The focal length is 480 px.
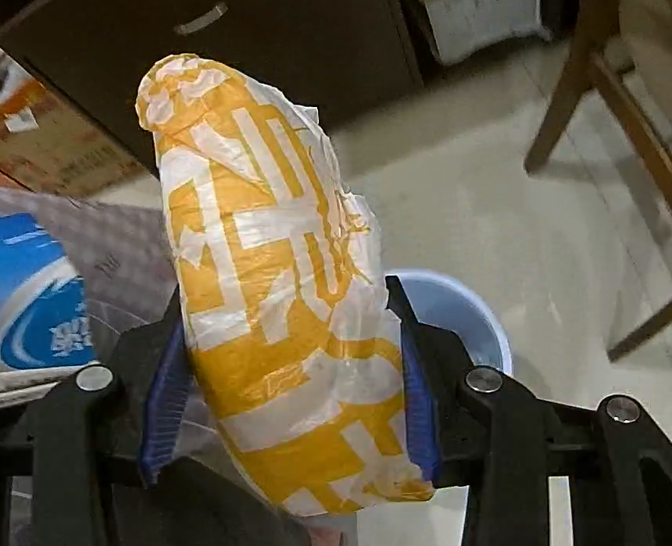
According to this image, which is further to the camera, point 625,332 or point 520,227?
point 520,227

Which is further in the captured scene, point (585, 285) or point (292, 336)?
point (585, 285)

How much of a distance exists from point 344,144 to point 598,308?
1.902ft

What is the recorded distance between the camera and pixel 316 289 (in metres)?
0.10

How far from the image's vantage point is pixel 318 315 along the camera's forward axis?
0.10m

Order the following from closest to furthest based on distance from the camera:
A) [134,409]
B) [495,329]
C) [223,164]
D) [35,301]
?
[134,409] → [223,164] → [35,301] → [495,329]

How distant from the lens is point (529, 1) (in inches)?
28.90

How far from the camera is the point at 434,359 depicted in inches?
3.66

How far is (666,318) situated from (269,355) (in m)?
0.58

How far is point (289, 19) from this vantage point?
64.3 cm

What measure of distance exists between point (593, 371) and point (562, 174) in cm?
34.7

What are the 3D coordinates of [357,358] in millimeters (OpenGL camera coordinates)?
(4, -17, -94)

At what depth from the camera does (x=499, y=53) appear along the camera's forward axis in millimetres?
856

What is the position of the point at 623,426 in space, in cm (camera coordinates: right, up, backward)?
(4.9, -2.9, -6.9)

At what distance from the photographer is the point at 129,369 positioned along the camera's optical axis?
0.08 meters

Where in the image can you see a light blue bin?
(469,336)

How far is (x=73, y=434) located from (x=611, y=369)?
788 millimetres

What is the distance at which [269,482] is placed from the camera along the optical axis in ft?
0.33
